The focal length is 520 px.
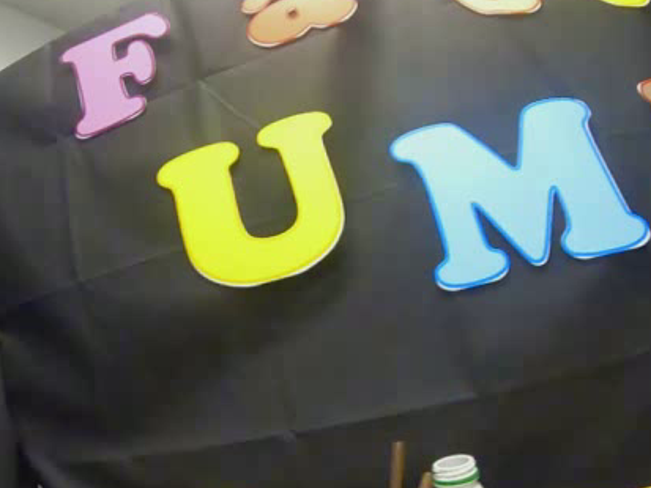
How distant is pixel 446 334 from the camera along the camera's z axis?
77.6 cm

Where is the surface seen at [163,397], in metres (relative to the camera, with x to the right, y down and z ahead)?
(-0.287, 0.306, 0.842)

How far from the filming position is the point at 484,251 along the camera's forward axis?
0.789 meters

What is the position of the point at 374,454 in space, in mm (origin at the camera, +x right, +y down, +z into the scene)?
(87, 373, 751)

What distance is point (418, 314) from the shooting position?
79.3 cm

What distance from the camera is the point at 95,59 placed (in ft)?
3.475

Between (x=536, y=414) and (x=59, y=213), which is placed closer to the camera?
(x=536, y=414)

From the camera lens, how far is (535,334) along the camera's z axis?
0.747 metres

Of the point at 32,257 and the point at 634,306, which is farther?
the point at 32,257

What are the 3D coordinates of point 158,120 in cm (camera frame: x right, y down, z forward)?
(-31.4, -30.1, 98.2)

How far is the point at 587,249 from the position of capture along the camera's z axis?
2.473 ft

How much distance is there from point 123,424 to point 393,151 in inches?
29.11

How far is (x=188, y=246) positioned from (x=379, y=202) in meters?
0.340

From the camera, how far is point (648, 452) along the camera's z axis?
0.669 meters

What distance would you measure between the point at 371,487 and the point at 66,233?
0.800 metres

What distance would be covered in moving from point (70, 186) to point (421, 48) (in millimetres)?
757

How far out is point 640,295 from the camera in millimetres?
726

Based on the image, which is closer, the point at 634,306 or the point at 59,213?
the point at 634,306

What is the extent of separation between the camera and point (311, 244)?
0.850 m

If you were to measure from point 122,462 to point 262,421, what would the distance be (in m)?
0.308

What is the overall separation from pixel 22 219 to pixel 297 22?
0.745 metres
